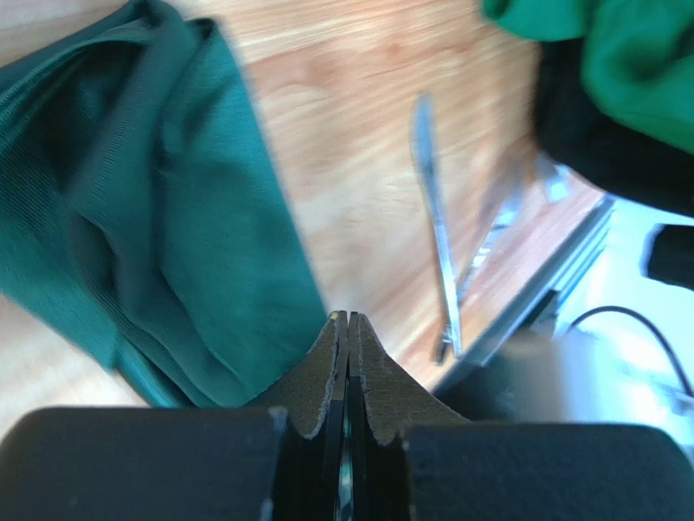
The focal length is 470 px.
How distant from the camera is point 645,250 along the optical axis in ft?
1.085

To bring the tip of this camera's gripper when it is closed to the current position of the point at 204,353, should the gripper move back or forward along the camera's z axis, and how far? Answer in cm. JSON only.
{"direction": "forward", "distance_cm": 3.4}

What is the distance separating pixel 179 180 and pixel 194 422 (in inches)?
5.42

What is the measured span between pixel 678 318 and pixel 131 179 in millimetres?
840

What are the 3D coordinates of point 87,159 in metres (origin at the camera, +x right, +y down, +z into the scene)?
(-0.072, -0.028, 0.130)

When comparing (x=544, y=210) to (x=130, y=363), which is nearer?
(x=130, y=363)

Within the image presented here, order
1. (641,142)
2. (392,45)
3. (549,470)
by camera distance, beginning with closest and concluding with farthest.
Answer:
(549,470) → (392,45) → (641,142)

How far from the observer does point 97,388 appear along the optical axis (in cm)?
16.1

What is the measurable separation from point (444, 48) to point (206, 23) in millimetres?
144

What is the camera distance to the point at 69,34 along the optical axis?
0.405ft

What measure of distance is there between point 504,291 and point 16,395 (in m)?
0.385

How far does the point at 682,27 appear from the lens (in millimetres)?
298

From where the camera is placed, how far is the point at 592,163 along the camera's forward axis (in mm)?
326

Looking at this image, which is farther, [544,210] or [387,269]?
[544,210]

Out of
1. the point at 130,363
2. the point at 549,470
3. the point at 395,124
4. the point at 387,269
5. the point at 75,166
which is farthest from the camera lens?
the point at 387,269

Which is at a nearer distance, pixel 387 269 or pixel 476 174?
pixel 387 269

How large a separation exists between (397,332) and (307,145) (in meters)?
0.152

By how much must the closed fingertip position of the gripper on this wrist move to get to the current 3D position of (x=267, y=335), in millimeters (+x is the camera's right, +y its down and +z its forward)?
(-35, 12, 55)

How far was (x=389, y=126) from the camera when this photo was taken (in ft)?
0.768

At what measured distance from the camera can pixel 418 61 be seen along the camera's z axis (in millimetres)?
236

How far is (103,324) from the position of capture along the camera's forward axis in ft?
0.497

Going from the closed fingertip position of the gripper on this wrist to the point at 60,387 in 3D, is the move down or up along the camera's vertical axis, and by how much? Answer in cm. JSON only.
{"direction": "down", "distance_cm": 2.1}

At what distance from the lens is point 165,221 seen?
6.22 inches

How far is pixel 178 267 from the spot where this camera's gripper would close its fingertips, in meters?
0.065

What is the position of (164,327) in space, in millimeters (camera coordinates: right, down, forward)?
(-64, 24, 166)

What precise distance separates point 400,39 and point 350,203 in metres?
0.080

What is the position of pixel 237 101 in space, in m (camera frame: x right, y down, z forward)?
(-0.037, -0.054, 0.161)
